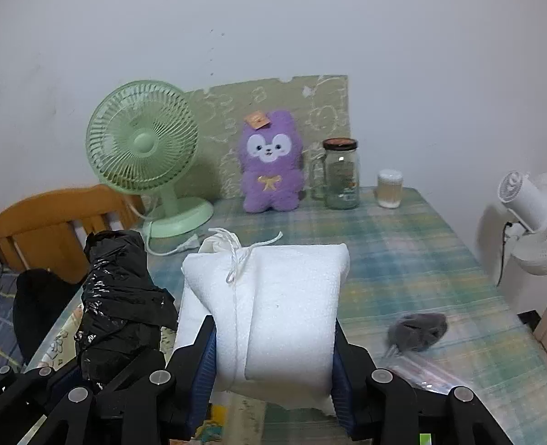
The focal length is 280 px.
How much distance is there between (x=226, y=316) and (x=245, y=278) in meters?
0.017

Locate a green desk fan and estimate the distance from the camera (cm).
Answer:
[145, 147], 43.6 cm

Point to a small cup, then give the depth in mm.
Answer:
(389, 182), 543 mm

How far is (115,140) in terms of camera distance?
425 mm

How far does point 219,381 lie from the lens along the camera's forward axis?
9.6 centimetres

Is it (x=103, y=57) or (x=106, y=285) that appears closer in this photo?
(x=106, y=285)

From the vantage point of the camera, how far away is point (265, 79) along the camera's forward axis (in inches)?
22.58

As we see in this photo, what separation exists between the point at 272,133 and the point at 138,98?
281 millimetres

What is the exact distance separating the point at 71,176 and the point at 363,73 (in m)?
0.835

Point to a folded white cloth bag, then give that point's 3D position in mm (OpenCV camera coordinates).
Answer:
[276,299], at (1, 27, 98)

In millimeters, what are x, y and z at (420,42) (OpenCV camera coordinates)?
(344, -436, 498)

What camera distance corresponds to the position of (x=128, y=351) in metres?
0.104

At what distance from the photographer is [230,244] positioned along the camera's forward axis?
0.135 metres

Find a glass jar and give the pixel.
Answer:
[341, 175]

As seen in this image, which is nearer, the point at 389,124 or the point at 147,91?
the point at 147,91

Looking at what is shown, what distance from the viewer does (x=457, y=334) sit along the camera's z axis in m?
0.261

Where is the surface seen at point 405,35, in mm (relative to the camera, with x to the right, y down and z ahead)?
(302, -444, 496)

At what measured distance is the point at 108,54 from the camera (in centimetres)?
52.9

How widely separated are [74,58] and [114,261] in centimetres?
76.9

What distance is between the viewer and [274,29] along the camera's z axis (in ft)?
1.696

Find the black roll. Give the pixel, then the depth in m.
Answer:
(117, 299), 0.116 m

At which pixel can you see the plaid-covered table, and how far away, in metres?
[409, 258], 0.405 metres

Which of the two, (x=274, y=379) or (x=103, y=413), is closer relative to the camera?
(x=103, y=413)
